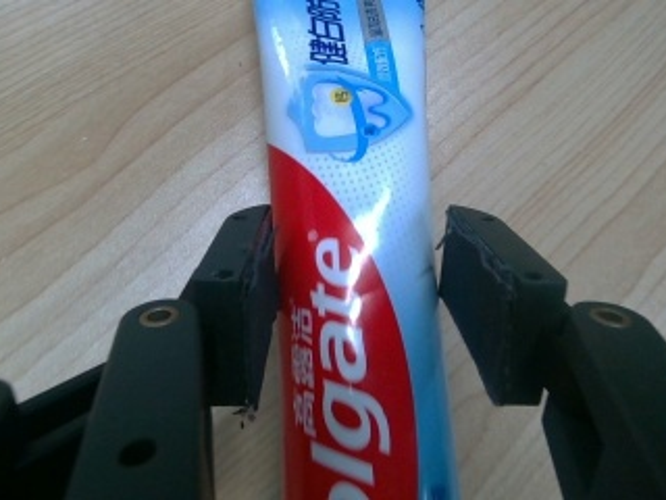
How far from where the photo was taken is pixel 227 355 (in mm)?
79

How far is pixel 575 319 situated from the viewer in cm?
7.0

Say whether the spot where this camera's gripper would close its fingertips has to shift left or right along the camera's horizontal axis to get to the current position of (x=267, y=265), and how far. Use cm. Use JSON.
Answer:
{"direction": "left", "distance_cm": 2.3}

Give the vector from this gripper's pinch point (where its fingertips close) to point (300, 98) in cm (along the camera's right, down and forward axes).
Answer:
(-1.8, -4.1, 0.6)

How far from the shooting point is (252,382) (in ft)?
0.265

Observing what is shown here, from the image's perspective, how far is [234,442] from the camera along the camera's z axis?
117 mm

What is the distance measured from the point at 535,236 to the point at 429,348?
67mm

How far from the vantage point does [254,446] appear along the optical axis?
0.118 meters

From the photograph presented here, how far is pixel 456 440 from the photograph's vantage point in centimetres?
12.3

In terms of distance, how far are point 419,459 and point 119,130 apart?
0.394 ft

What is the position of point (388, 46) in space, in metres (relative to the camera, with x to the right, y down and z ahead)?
(0.015, -0.057, 0.126)

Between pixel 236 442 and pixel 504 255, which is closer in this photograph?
pixel 504 255

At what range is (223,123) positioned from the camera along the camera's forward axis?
138 mm

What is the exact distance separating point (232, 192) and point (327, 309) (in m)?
0.057

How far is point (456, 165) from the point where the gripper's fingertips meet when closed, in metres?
0.052

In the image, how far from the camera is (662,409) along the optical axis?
2.13 inches

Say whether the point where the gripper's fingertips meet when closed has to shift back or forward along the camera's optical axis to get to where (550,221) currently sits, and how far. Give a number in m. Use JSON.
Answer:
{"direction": "forward", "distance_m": 0.031}

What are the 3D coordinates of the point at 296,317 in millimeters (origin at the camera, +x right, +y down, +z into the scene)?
(-8, 14, 96)

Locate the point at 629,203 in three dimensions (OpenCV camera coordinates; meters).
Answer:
(0.097, -0.015, 0.147)

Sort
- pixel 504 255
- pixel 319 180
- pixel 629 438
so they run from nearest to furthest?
pixel 629 438, pixel 504 255, pixel 319 180

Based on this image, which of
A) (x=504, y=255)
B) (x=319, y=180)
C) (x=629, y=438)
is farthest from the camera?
(x=319, y=180)

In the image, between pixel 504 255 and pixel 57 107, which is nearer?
pixel 504 255

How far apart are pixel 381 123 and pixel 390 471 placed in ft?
0.263

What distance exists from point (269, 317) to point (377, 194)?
0.131 ft

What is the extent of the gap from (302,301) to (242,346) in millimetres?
21

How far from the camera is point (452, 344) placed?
5.05 inches

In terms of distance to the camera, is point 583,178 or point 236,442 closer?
point 236,442
